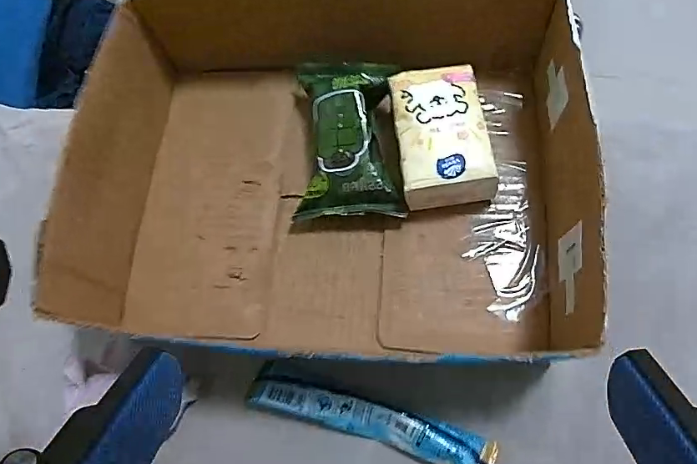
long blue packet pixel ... [372, 424]
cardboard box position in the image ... [88, 174]
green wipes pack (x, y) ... [347, 153]
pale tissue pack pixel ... [443, 140]
